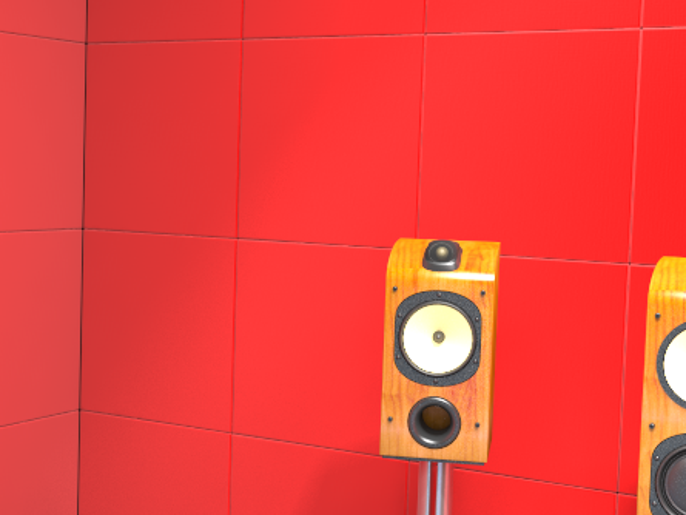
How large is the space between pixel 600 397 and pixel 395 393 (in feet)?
2.02

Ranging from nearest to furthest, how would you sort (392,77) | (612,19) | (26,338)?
(612,19), (392,77), (26,338)

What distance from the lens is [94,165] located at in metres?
3.66

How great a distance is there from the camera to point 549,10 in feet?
9.96

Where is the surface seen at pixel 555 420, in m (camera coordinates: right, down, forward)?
(0.47, 0.36, 3.07)

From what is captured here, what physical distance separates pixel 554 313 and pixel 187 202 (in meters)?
1.02

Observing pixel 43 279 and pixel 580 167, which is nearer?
pixel 580 167

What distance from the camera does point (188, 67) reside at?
11.5 ft

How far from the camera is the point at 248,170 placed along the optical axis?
342cm

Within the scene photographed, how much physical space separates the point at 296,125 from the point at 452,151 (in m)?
0.42

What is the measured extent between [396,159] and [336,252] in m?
0.27

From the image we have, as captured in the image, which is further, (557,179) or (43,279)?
(43,279)

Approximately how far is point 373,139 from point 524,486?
2.87 ft

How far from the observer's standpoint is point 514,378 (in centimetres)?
311

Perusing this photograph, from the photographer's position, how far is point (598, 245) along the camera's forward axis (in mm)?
3007

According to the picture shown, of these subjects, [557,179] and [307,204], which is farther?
[307,204]

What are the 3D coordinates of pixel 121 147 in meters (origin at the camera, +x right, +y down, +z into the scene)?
(-0.59, -0.29, 3.61)

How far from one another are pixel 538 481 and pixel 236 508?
823mm

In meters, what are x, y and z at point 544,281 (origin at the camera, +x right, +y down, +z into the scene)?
(0.45, 0.05, 3.07)

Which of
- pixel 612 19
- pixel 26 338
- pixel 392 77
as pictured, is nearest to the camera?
pixel 612 19

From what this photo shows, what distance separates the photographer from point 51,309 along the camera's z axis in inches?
141

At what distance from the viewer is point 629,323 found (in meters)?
2.98

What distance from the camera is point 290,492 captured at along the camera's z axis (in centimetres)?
341
